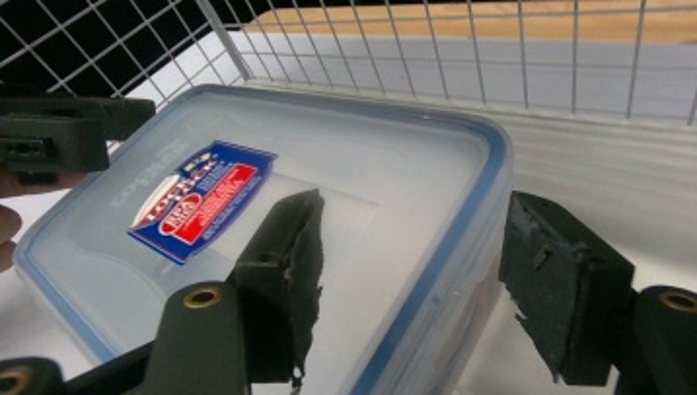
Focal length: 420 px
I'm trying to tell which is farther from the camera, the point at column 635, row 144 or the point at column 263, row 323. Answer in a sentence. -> Comparing the point at column 635, row 144 with the point at column 263, row 323, the object at greater depth is the point at column 635, row 144.
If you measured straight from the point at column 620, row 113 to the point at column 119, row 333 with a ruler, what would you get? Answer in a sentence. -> The direct distance between the point at column 620, row 113 and the point at column 119, row 333 works out to 9.6 in.
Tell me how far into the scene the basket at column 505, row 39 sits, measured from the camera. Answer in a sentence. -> From the lens, the basket at column 505, row 39 is about 12.0 in away.
